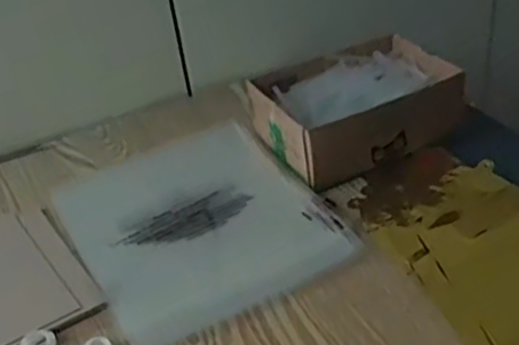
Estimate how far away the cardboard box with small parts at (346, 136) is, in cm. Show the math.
Edges: (260, 138), (463, 71)
Physical span ~ 21.5 cm
Span in the image = sqrt((463 - 260)**2 + (138 - 71)**2) = 214 px
Focal length ~ 710 px
Depth = focal length * physical span / span in the image = 710 * 21.5 / 214 = 71.3 cm
